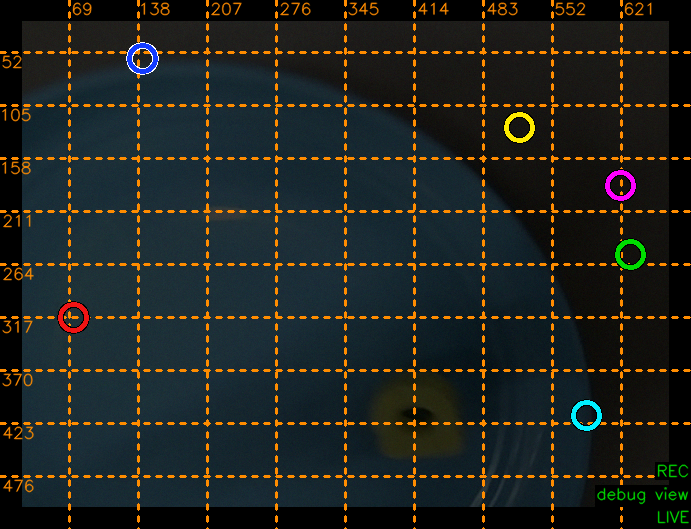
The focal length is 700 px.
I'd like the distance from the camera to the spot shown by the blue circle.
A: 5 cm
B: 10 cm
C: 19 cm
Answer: C: 19 cm
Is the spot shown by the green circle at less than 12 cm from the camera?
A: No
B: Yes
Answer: A: No
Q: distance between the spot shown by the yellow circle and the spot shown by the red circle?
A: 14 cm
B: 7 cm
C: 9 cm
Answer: A: 14 cm
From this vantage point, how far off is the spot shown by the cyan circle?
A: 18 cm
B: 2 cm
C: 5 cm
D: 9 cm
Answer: A: 18 cm
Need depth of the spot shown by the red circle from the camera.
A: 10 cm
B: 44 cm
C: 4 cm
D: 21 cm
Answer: D: 21 cm
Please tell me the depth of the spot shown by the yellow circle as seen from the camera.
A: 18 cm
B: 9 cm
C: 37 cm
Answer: A: 18 cm
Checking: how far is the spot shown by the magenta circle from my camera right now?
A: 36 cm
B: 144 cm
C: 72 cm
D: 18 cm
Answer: D: 18 cm
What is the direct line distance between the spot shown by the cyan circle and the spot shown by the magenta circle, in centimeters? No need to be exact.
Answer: 6 cm
